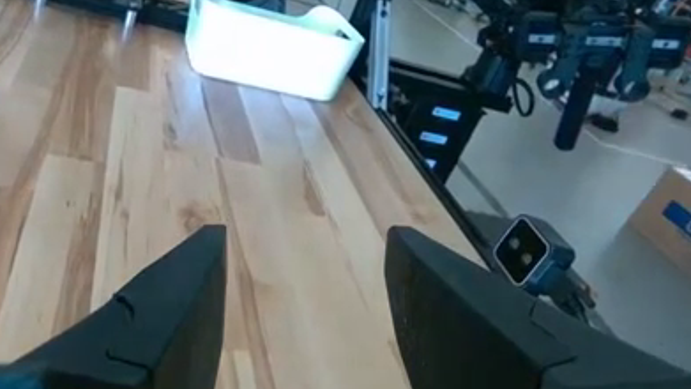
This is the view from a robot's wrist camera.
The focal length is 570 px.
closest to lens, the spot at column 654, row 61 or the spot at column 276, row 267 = The spot at column 276, row 267
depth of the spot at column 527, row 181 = 3543 mm
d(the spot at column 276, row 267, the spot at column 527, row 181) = 3337 mm
